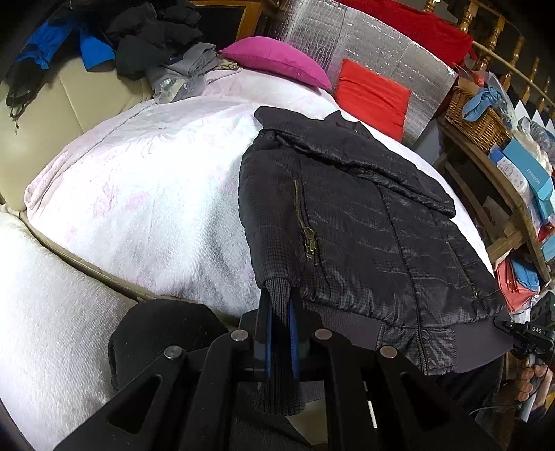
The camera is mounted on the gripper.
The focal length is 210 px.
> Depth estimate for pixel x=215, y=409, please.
0.043 m from the camera.
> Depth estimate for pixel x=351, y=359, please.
0.063 m from the camera.
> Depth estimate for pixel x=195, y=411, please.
0.041 m from the camera.
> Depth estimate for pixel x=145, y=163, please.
0.266 m from the camera.
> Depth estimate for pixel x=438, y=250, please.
0.278 m from the camera.
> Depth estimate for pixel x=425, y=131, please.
0.885 m from the camera.
